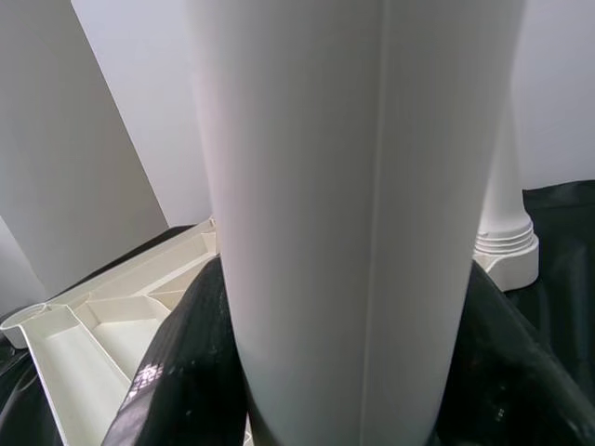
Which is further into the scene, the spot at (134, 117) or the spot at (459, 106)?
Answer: The spot at (134, 117)
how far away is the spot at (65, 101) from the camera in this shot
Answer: 811 millimeters
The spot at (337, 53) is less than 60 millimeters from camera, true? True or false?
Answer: True
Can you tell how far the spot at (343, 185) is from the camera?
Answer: 54 millimeters
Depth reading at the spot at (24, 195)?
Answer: 790 millimeters
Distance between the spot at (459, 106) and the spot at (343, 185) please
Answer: 20 millimeters
